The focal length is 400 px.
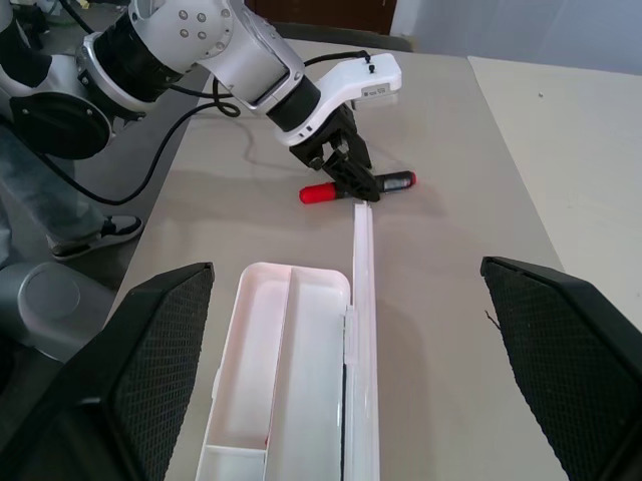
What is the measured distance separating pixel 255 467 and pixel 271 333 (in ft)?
0.288

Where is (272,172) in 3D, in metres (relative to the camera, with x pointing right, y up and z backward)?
(-0.043, 0.067, -0.399)

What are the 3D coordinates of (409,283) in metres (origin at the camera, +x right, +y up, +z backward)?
(0.078, -0.036, -0.327)

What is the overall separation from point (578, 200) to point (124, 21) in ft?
1.464

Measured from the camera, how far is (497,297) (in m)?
0.097

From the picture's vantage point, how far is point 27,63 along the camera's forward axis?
11.00 inches

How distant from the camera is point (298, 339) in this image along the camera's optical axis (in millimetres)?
289

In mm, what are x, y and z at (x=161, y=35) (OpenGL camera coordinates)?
(-104, 138, -265)

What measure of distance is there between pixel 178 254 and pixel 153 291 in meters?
0.265

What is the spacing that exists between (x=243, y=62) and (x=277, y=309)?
7.24 inches

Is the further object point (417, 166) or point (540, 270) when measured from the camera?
point (417, 166)

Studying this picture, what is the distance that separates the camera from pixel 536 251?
36.2cm

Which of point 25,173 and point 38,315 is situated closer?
point 38,315

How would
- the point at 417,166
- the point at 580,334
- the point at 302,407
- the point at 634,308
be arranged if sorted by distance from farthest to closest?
the point at 417,166
the point at 634,308
the point at 302,407
the point at 580,334

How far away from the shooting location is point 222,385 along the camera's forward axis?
0.858ft

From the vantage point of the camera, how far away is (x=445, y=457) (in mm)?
245

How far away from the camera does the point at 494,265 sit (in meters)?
0.098

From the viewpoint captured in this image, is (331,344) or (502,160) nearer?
(331,344)

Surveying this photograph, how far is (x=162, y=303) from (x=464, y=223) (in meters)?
0.349

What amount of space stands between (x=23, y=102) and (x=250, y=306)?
22.4 centimetres

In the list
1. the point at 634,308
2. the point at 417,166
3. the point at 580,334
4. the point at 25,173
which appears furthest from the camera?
the point at 25,173

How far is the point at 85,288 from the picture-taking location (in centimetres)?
44.2

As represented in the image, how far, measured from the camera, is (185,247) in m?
0.333
